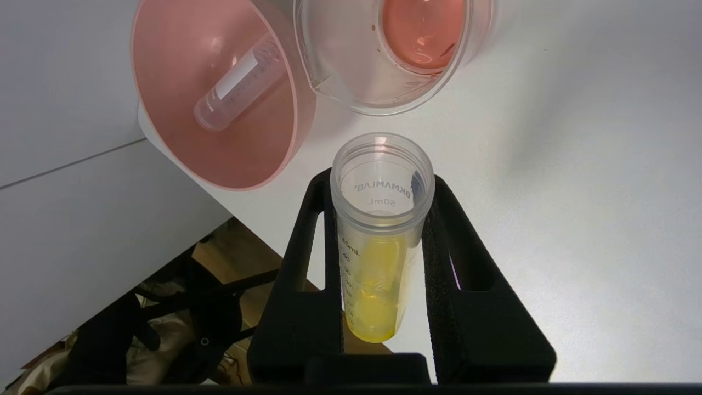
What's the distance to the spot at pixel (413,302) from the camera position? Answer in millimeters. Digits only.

360

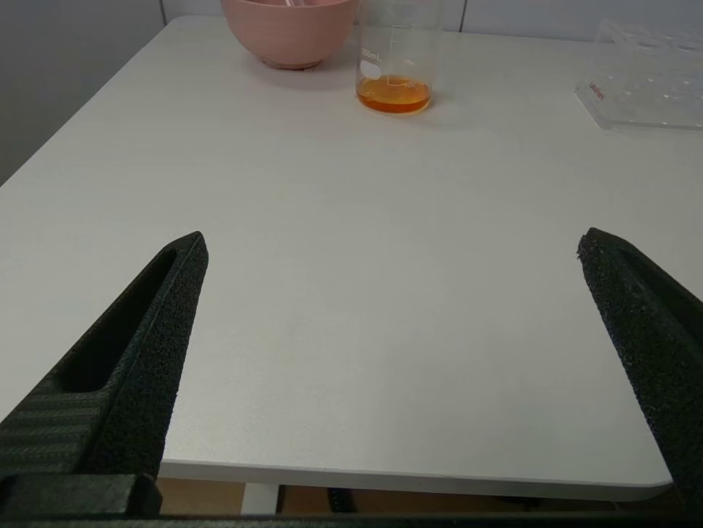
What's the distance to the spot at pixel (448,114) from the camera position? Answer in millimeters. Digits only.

449

